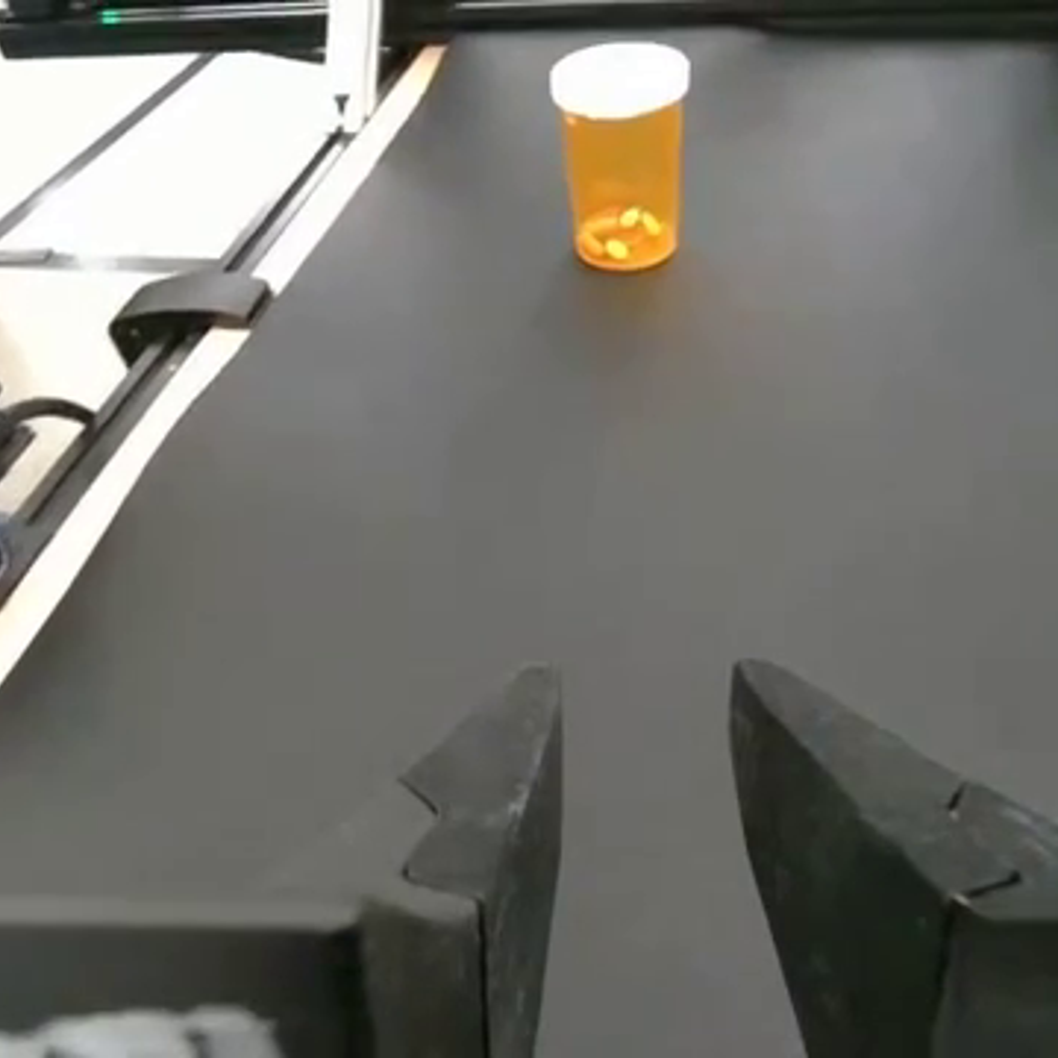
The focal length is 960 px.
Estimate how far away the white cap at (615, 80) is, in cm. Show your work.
Actual size ≈ 4.7 cm
Opposite edges: (551, 80), (689, 80)
Size in the image = 689 − 551 = 138 px
Depth = focal length × actual size ÷ size in the image = 960 × 4.7 ÷ 138 = 32.7 cm
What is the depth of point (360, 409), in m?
0.313
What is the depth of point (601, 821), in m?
0.208
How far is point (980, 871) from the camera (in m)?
0.060
